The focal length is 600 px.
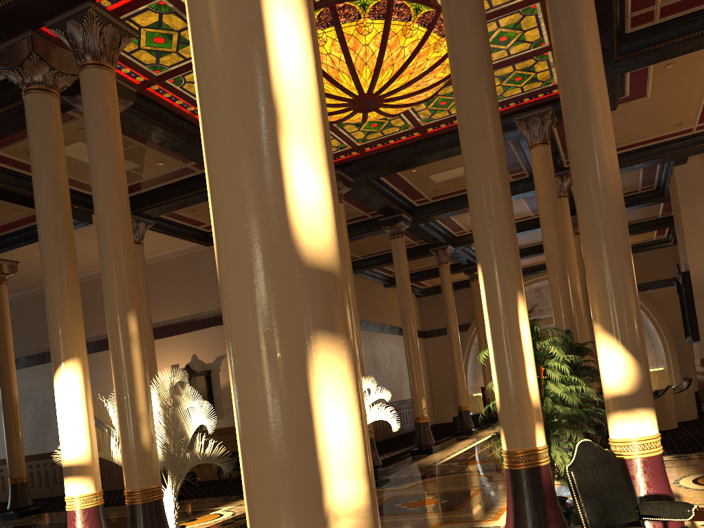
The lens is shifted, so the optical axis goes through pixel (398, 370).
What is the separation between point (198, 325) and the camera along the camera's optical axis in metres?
16.0

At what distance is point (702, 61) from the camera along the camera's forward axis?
386 inches

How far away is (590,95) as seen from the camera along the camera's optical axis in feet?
14.7

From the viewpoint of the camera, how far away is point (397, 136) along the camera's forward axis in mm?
10832

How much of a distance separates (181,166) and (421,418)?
7597 millimetres

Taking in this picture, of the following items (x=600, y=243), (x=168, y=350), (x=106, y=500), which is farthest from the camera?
(x=168, y=350)

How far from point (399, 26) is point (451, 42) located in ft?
9.33

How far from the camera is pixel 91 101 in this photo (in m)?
6.21

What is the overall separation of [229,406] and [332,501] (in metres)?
14.8

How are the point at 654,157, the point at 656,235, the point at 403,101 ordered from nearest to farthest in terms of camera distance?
the point at 403,101, the point at 654,157, the point at 656,235

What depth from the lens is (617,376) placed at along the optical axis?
4410mm

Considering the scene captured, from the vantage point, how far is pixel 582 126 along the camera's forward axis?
14.7 ft

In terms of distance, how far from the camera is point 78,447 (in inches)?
251

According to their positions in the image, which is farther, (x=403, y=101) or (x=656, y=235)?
(x=656, y=235)

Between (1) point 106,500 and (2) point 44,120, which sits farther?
(1) point 106,500

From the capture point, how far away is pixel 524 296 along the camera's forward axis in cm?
479

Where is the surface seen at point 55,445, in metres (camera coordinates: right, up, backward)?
(-10.25, -2.25, -17.88)

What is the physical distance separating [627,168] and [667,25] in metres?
5.36

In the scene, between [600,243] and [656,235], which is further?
[656,235]

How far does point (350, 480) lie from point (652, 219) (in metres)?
21.3

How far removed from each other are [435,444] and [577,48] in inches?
516

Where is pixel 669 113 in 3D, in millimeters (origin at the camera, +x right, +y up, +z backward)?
(5224, 5031, -11682)

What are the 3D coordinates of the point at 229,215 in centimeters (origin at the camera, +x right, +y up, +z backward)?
(-43, 39, -151)
